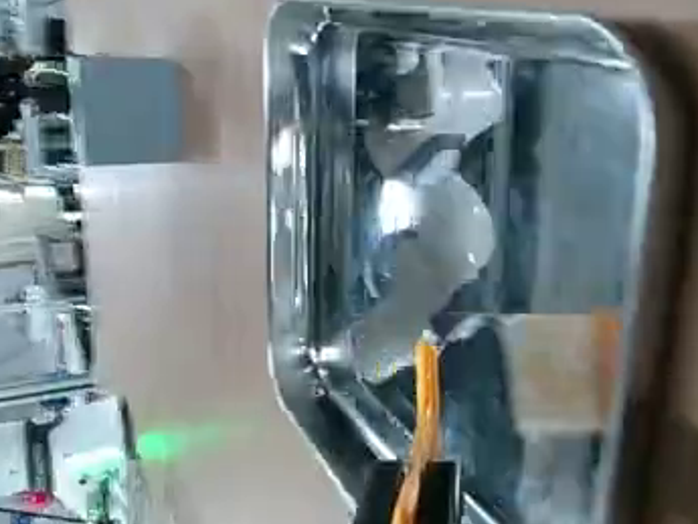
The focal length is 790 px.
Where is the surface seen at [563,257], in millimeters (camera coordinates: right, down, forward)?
(60, -1, 215)

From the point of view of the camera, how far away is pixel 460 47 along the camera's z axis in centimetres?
25.6

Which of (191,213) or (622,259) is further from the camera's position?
(191,213)

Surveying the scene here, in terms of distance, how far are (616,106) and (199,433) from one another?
66.5 centimetres

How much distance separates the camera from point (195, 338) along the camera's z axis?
768mm

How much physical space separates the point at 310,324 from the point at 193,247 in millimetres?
343

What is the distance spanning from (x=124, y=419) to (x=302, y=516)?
950 millimetres

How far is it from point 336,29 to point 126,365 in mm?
1083

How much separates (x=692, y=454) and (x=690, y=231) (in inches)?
2.10

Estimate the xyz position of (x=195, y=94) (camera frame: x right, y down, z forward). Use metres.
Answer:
(-0.126, -0.140, 0.668)

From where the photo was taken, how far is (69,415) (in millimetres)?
1345

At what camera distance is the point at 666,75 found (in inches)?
6.87

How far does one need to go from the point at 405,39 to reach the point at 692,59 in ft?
0.467

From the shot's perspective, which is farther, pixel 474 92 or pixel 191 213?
pixel 191 213

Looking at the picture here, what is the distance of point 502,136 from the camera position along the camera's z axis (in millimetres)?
239

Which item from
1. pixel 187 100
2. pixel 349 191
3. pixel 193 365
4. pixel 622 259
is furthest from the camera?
pixel 193 365

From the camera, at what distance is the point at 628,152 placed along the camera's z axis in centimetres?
18.5

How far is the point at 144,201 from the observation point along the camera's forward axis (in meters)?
0.983

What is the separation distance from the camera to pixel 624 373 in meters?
0.169

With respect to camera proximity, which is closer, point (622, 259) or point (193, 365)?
point (622, 259)

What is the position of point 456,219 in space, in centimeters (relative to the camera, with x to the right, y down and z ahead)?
(3.8, -1.5, 27.3)

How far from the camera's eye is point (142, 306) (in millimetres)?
1082

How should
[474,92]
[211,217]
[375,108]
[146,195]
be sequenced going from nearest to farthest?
[474,92]
[375,108]
[211,217]
[146,195]
